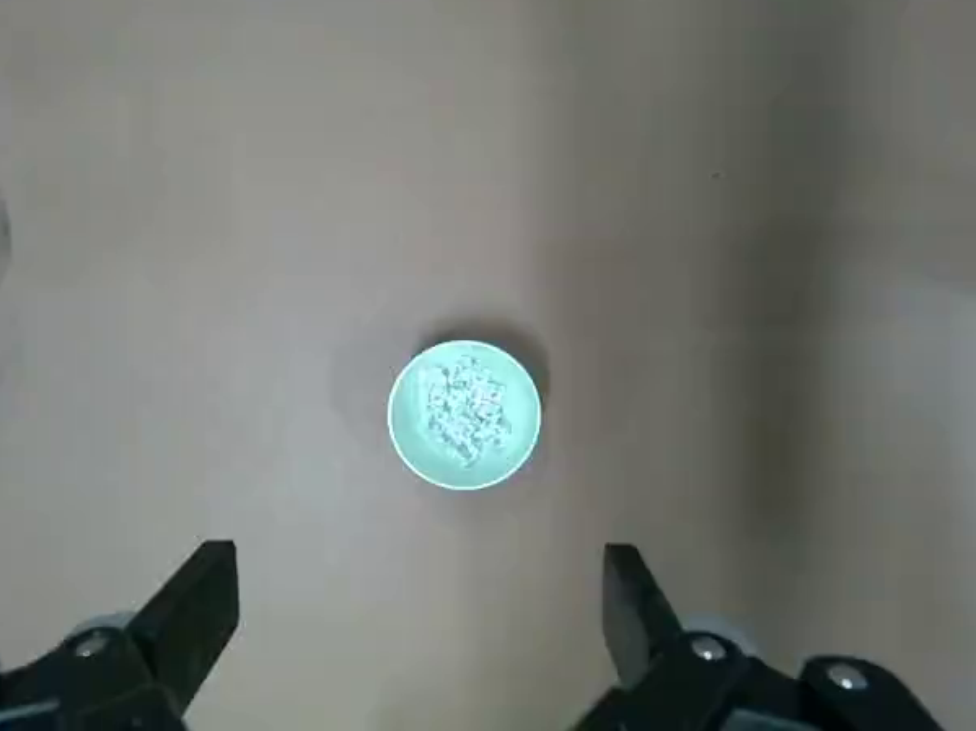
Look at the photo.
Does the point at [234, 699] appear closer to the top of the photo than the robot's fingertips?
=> no
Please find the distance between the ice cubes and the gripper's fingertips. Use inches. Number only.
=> 17.3
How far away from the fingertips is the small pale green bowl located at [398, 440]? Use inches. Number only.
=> 16.4
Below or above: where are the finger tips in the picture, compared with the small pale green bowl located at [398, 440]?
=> below
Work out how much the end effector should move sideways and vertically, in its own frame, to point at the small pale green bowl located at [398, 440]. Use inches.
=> 2.0 left and 3.3 down
